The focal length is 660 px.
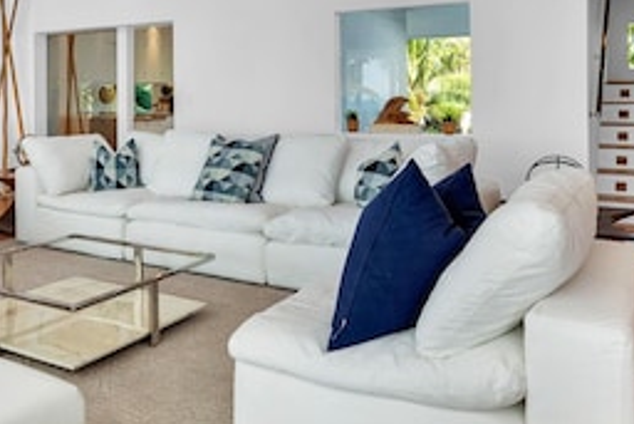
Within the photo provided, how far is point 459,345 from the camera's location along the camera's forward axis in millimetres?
1822

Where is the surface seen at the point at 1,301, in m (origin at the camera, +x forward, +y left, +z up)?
(3.25, 1.67, -0.47)

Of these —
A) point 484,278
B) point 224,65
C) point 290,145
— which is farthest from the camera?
point 224,65

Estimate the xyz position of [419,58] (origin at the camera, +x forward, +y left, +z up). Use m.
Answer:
(5.31, -0.75, 1.22)

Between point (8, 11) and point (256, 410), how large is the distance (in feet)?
19.2

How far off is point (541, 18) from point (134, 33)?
3556mm

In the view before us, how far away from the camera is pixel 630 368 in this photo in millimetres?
1651

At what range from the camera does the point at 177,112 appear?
5790 mm

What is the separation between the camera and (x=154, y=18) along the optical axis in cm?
573

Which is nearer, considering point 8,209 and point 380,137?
point 380,137

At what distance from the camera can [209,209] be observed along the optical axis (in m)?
4.16

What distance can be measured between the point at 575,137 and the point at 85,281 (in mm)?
3261

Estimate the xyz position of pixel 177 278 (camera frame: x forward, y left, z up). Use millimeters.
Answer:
(4067, 904, -414)

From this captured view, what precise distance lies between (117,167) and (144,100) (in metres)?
1.53

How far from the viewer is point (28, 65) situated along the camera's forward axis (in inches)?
250

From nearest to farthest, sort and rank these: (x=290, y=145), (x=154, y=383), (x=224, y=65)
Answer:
(x=154, y=383)
(x=290, y=145)
(x=224, y=65)

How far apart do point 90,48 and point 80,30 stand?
0.20 m

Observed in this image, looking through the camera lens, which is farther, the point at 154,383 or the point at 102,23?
the point at 102,23

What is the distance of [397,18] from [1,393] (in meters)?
4.42

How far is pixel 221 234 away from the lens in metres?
4.09

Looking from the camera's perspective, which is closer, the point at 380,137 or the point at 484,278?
the point at 484,278

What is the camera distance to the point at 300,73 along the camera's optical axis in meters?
5.27

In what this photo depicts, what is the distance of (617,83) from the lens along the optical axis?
658 cm
